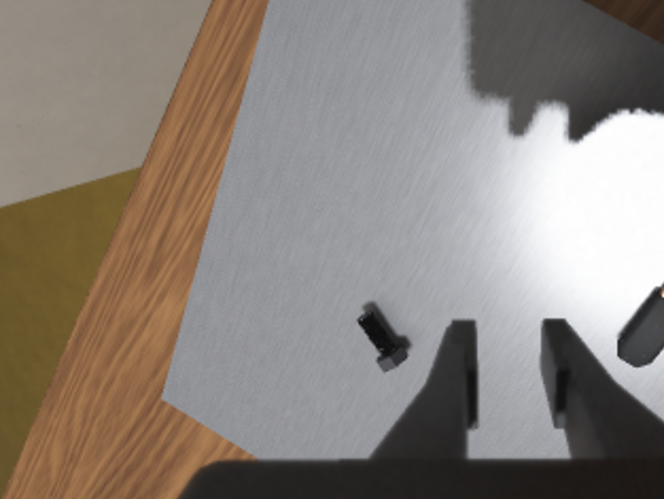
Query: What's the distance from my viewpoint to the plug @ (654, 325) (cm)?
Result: I'd say 22.4 cm.
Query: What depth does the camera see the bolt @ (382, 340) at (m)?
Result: Depth: 0.295 m.
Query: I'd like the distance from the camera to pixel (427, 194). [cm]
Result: The camera is 26.5 cm from pixel (427, 194).
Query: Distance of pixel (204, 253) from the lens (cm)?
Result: Its depth is about 34.6 cm.
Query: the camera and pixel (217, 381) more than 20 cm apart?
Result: yes
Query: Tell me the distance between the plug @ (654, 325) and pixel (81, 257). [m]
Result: Best guess: 1.360 m.
